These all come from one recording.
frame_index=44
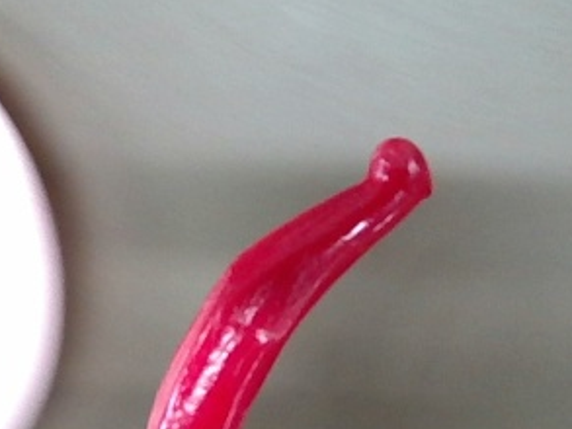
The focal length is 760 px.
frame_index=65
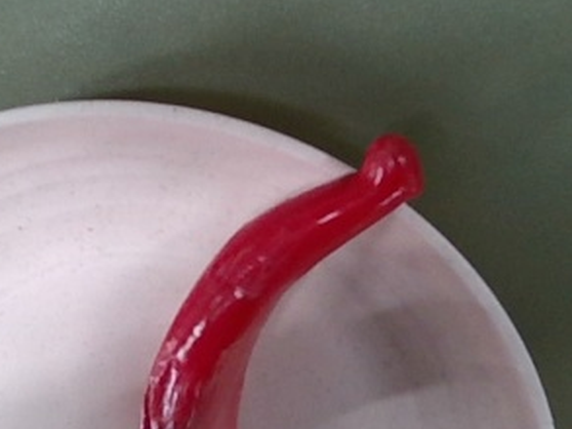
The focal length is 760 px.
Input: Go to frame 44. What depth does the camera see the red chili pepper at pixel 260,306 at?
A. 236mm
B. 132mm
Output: B.
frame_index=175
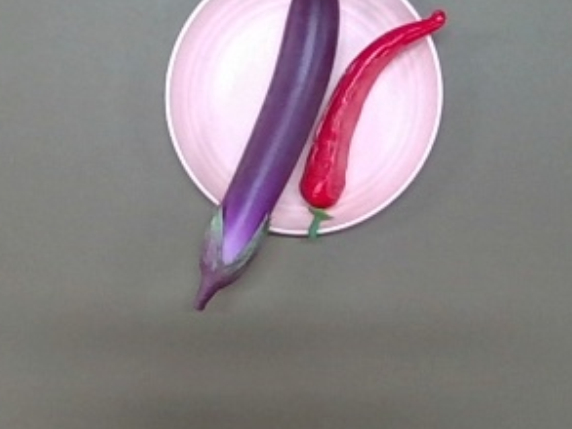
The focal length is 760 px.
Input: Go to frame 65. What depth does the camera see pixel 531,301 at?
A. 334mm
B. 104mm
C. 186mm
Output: C.
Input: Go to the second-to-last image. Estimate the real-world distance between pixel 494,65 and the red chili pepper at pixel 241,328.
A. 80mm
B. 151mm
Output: A.
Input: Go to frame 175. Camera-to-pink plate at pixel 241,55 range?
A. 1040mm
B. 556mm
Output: B.
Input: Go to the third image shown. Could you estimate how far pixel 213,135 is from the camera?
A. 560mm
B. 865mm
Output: A.
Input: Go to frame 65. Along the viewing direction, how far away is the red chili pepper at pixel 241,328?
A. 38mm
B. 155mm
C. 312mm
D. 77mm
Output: B.
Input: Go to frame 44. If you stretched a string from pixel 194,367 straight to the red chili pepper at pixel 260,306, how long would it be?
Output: 16mm.
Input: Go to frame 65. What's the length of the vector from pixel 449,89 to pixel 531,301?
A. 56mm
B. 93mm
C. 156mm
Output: A.
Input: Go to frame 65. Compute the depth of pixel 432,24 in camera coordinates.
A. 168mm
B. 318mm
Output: A.
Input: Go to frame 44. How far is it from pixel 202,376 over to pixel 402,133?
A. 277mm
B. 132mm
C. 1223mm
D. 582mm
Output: B.
